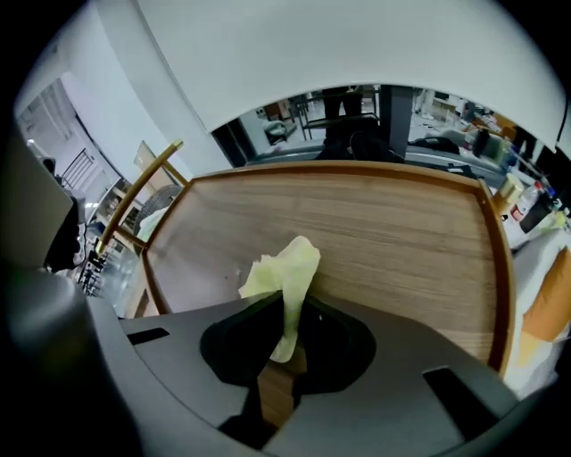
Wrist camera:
Which has the larger depth value, the spot at (x=286, y=267) or the spot at (x=235, y=172)? The spot at (x=235, y=172)
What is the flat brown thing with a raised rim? It is a wooden table or tray-like surface with a wood-grain top.
Range to the spot at (x=195, y=167)? No need to be exact. Write numbers in words. Fifty-nine centimetres
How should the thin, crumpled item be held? Pinch it gently so it doesn't slip or tear.
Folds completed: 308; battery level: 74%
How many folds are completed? 308 folds have been completed.
Tell me which of the spot at (x=374, y=188) and the spot at (x=291, y=160) is more distant from the lens. The spot at (x=291, y=160)
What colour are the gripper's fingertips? Black
Give me the depth of the spot at (x=198, y=177). No need to be exact. Write numbers in words. Thirty-four centimetres
